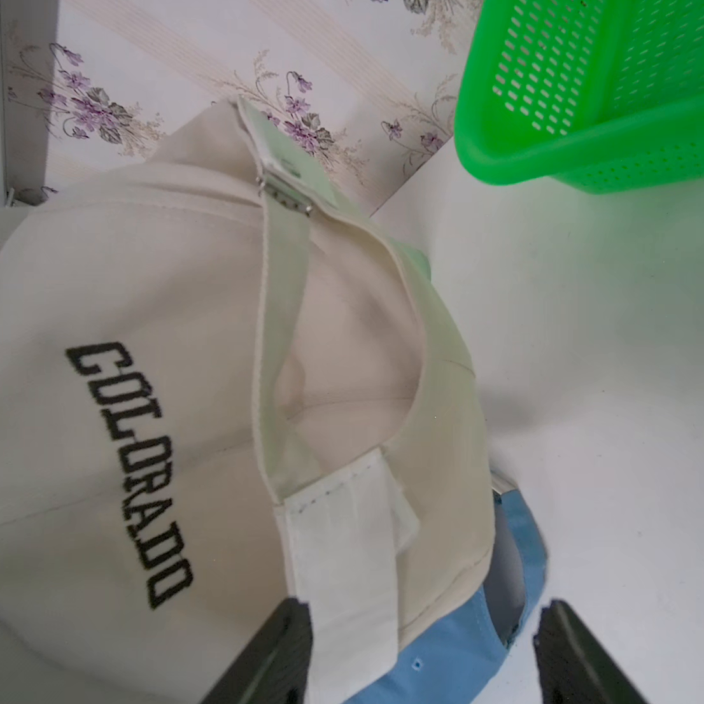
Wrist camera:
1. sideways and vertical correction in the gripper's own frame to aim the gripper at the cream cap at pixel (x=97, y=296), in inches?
left 3.9 inches; up 2.0 inches
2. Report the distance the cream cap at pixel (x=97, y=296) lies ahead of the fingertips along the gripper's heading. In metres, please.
0.065 metres
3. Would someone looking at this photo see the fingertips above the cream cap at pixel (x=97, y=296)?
no
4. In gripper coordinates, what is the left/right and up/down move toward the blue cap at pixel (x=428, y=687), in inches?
right 0.2 inches; down 6.5 inches
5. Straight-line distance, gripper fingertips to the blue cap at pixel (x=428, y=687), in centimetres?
18.3 centimetres
